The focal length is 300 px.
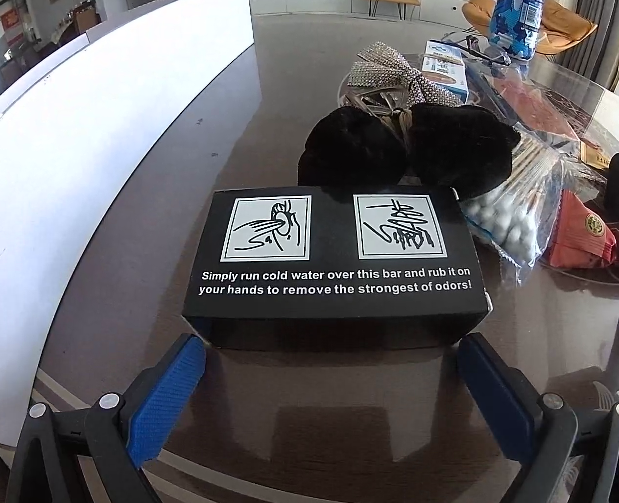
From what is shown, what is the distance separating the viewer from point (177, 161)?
0.613 feet

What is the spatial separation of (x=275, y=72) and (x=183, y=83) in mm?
94

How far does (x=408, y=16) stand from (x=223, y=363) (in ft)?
9.213

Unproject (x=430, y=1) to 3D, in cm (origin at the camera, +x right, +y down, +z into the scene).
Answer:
(94.9, -206.9, 168.6)

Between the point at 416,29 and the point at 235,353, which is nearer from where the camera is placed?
the point at 235,353

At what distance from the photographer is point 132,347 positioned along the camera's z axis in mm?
116

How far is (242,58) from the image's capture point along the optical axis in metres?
0.300

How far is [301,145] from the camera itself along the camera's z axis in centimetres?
18.4

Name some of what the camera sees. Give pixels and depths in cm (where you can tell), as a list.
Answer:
- white board [67, 155]
- black box [336, 263]: 9.3 cm
- dark glass table [385, 424]
- black velvet bow [405, 151]: 10.6 cm
- glittery bow [385, 72]: 14.5 cm

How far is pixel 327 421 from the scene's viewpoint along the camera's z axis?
96mm

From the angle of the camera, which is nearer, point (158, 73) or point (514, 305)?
point (514, 305)

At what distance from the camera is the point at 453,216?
101 mm

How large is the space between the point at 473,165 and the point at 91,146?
0.653ft

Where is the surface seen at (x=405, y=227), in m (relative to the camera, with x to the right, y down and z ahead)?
(0.033, -0.008, 0.099)

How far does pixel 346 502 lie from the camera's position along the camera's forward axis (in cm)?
7.8

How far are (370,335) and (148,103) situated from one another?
0.705 ft

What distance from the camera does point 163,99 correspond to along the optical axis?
198mm
